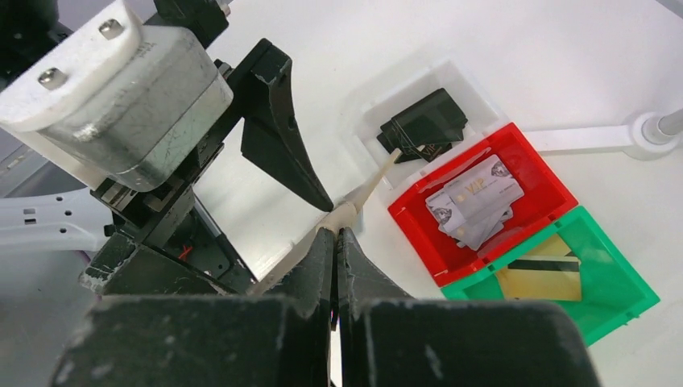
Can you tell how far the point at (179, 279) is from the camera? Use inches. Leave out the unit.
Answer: 6.4
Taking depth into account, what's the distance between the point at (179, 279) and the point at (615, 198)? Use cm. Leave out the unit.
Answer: 52.7
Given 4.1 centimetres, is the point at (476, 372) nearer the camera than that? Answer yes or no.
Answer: yes
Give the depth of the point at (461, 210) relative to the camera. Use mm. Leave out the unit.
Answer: 462
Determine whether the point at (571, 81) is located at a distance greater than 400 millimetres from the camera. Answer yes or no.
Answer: yes
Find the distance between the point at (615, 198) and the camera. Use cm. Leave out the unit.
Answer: 45.3
